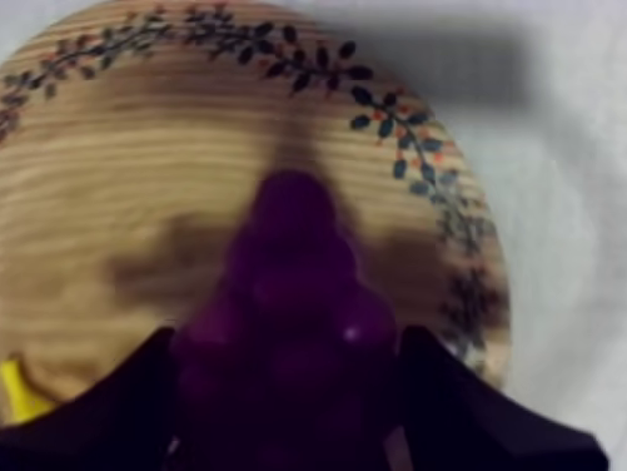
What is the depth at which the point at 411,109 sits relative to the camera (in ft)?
0.589

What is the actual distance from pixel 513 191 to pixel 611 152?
0.050m

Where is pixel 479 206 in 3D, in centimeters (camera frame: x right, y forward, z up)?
(6.4, 17.8, 1.1)

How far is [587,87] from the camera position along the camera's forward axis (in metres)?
0.174

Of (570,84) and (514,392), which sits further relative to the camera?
(514,392)

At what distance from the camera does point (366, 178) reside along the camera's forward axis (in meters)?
0.184

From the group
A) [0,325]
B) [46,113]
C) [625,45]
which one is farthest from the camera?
[0,325]

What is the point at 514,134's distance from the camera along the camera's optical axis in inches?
7.14

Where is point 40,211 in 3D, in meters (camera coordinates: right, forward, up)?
(-0.129, 0.204, 0.012)

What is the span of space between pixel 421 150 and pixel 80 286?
0.532 feet

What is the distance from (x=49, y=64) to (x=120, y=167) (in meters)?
0.063

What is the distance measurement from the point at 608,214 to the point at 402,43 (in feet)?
0.373

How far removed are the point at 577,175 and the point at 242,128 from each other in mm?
140

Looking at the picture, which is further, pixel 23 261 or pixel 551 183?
pixel 23 261

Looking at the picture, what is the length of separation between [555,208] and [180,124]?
0.518 ft

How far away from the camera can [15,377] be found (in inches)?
8.50

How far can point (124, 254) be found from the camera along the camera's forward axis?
0.667 feet

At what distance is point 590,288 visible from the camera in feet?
0.614

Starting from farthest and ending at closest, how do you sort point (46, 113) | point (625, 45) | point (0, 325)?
point (0, 325) > point (46, 113) > point (625, 45)

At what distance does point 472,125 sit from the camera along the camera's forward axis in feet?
0.599

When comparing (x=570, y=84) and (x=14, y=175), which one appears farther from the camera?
(x=14, y=175)

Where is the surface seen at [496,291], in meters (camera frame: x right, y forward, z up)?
(0.072, 0.182, -0.022)

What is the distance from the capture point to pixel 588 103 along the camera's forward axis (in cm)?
17.6
